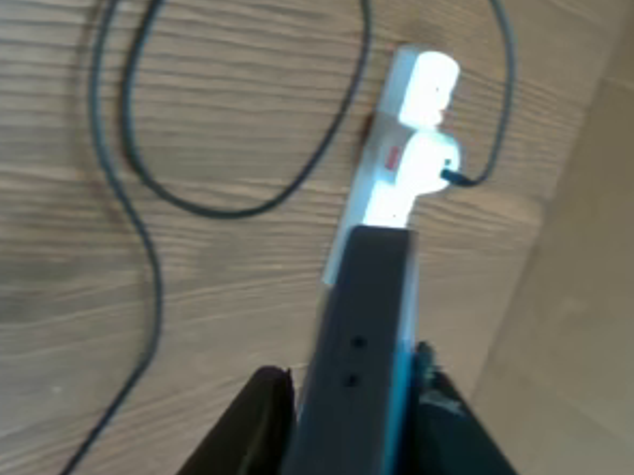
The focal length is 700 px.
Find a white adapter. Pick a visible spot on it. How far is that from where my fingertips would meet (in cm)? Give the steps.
Where the fingertips would meet: at (345, 403), depth ≈ 9.5 cm
White adapter: at (409, 153), depth ≈ 51.1 cm
Ahead = object depth − fingertip depth = 51.1 − 9.5 = 41.6 cm
Right of the fingertips ≈ 4.3 cm
Down from the fingertips ≈ -3.5 cm
Straight-line distance = √(ahead² + right² + down²) = √(41.6² + 4.3² + (-3.5)²) = 42.0 cm
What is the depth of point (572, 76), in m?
0.79
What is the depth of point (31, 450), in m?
0.42
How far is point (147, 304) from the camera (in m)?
0.45
